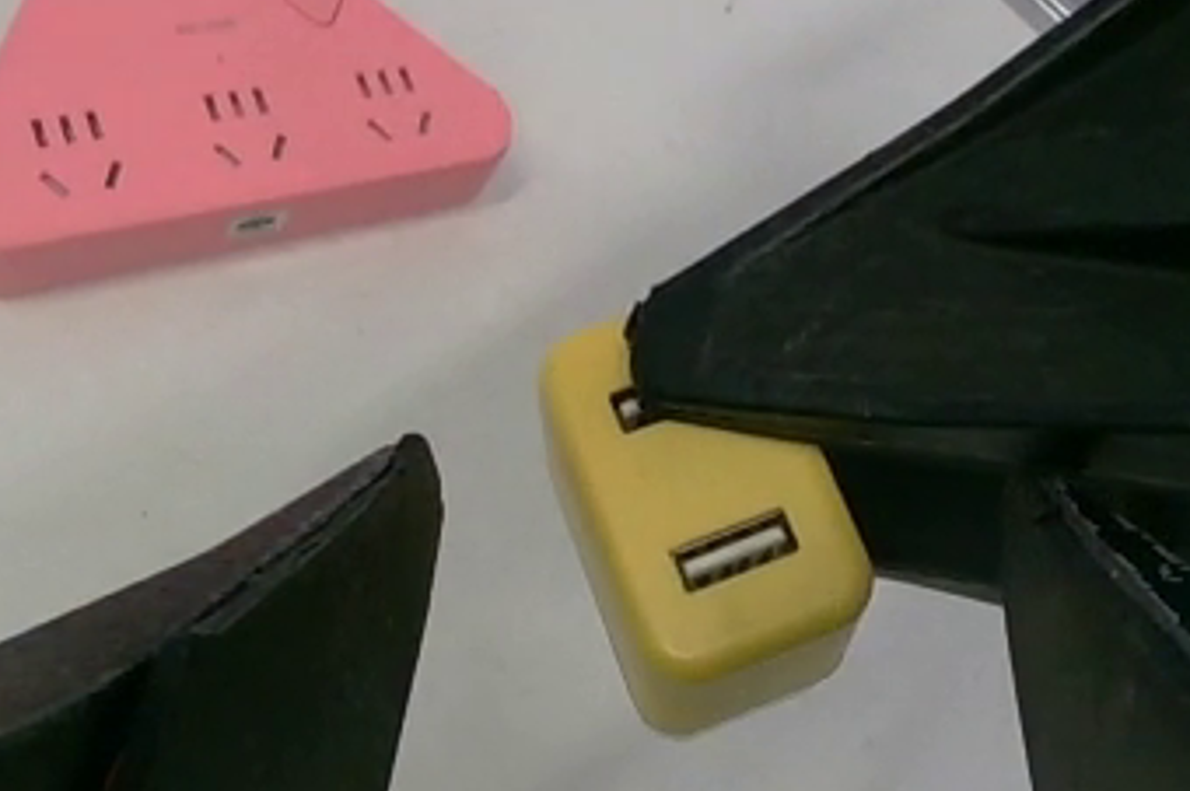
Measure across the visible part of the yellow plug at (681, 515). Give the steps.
Real span ≈ 2.7 cm
Endpoints: (579, 552), (823, 466)
Span in pixels = √((823 - 579)² + (552 - 466)²) = 259 px
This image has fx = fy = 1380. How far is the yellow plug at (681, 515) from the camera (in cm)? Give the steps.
Distance = focal length × real span / span in pixels = 1380 × 2.7 / 259 = 14.4 cm
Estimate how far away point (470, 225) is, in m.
0.412
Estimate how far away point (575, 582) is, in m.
0.364
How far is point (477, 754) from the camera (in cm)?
32.9
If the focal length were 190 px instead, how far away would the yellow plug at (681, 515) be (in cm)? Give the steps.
Distance = focal length × real span / span in pixels = 190 × 2.7 / 259 = 2.0 cm
